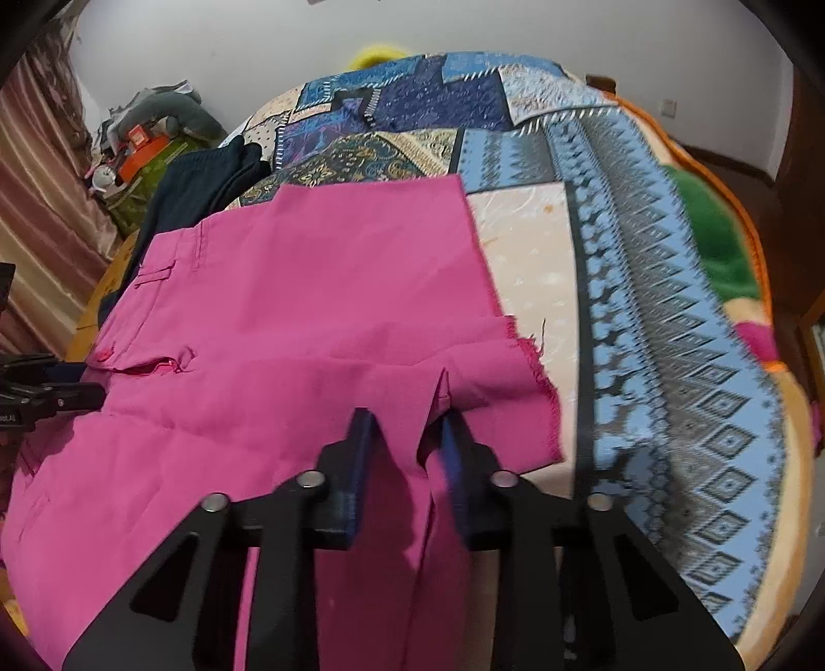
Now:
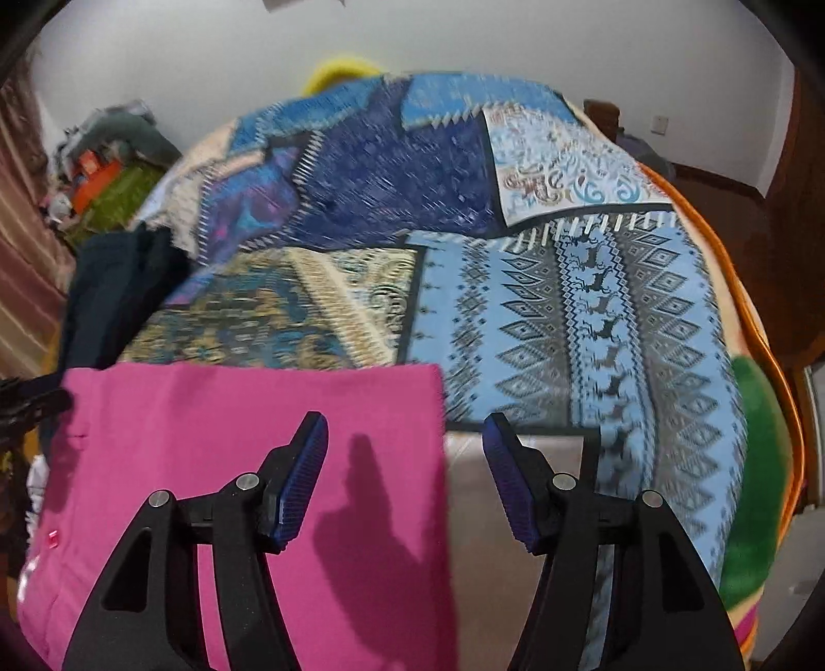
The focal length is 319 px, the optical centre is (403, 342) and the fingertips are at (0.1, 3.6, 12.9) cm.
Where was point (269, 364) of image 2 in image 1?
[368, 175]
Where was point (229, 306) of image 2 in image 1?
[338, 153]
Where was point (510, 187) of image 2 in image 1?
[516, 106]
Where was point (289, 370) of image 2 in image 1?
[382, 176]
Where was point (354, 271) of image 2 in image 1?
[421, 136]
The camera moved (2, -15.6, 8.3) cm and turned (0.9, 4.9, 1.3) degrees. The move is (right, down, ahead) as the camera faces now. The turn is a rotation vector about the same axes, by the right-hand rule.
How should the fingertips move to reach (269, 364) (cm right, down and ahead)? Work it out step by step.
Same point in image 1: (368, 175)
Lens distortion: too large to triangulate
Estimated depth ≈ 17.0 cm
Right of the camera ≈ -7.6 cm
Down from the camera ≈ 1.2 cm
From the fingertips = (right, down, depth) − fingertips = (-7.6, 1.2, 17.0) − (0.1, 3.6, 12.9) = (-7.7, -2.4, 4.1) cm
If I closed now, would that point be between the fingertips? no
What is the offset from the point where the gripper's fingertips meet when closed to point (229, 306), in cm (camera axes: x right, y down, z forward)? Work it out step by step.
Same point in image 1: (338, 153)
Lens distortion: too large to triangulate
Estimated depth ≈ 18.4 cm
Right of the camera ≈ -11.3 cm
Down from the camera ≈ -2.3 cm
From the fingertips = (right, down, depth) − fingertips = (-11.3, -2.3, 18.4) − (0.1, 3.6, 12.9) = (-11.4, -5.9, 5.5) cm
If I closed now, would that point be between the fingertips? no
